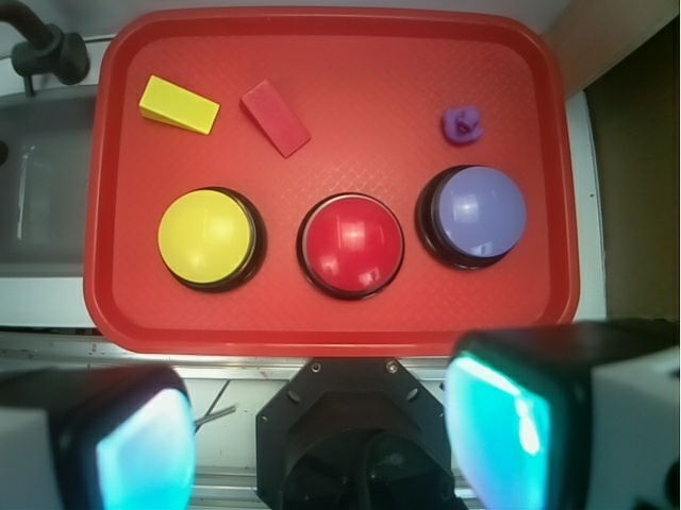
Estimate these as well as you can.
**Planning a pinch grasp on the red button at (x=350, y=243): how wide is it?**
roughly 3.1 in

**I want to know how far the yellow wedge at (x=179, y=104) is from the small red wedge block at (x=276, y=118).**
roughly 3.3 in

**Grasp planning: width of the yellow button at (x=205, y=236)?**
roughly 2.8 in

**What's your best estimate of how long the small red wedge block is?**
roughly 2.3 in

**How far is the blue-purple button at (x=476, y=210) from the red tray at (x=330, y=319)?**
roughly 5.5 in

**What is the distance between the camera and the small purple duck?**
roughly 11.2 in

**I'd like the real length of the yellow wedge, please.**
roughly 2.4 in

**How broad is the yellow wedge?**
roughly 1.2 in

